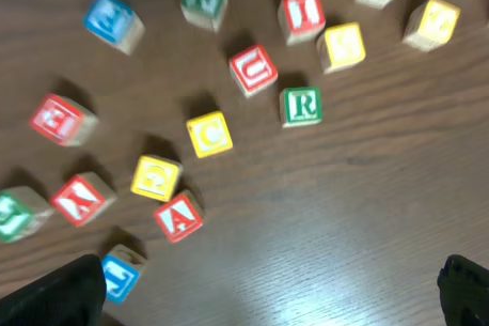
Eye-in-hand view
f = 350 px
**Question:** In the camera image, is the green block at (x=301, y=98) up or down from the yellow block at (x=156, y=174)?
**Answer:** Up.

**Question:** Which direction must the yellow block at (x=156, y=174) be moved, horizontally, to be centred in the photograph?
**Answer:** Right.

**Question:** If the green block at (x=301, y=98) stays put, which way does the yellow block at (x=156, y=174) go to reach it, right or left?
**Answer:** Right.

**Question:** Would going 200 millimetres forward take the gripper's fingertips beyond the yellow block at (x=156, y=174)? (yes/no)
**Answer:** Yes.

